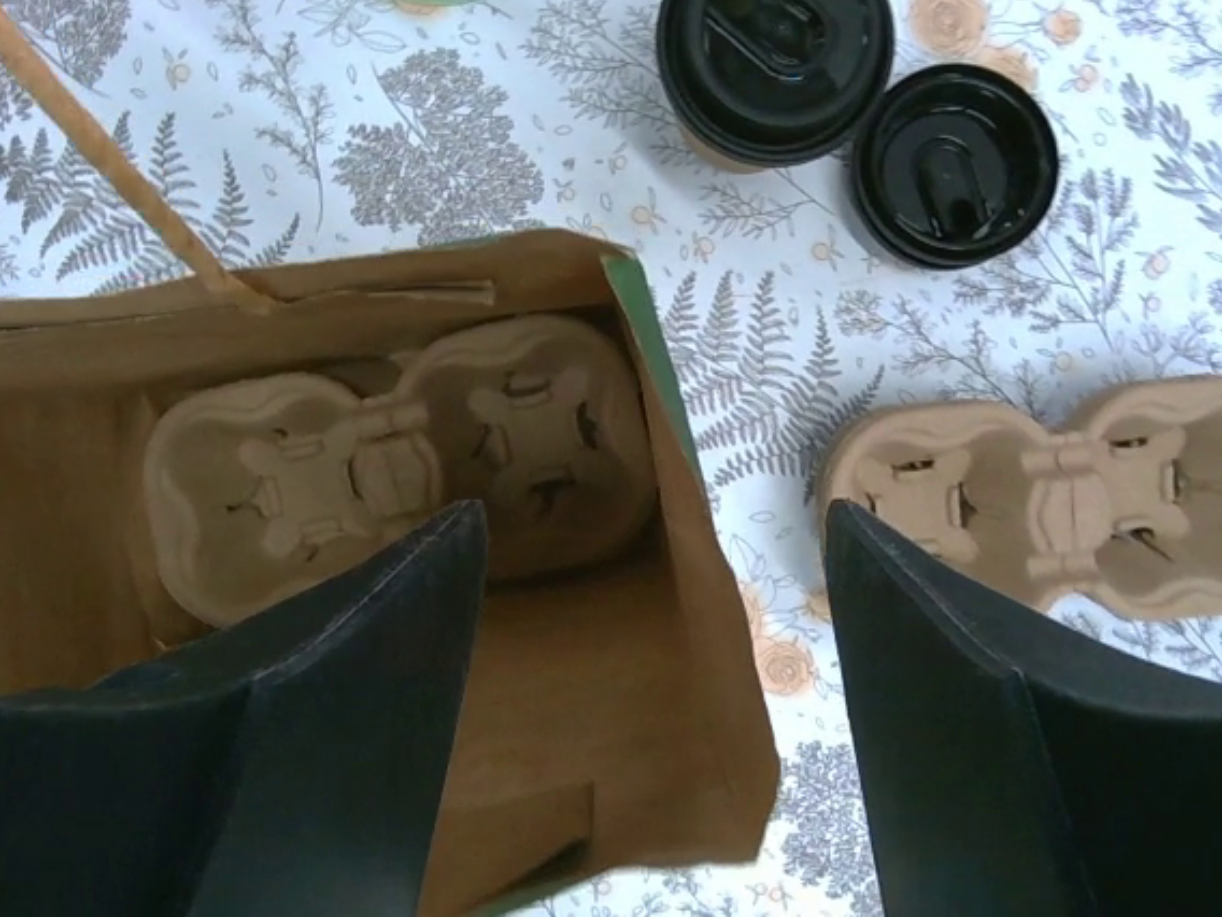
Question: To drag the brown pulp cup carrier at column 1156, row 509 away from the black lid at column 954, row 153, should I pull it rightward in the picture?
Answer: yes

Question: To check whether a tray fits between them, you run a ruler from the brown pulp cup carrier toward the black lid. Which way in the picture does it point, left or right?
Answer: left

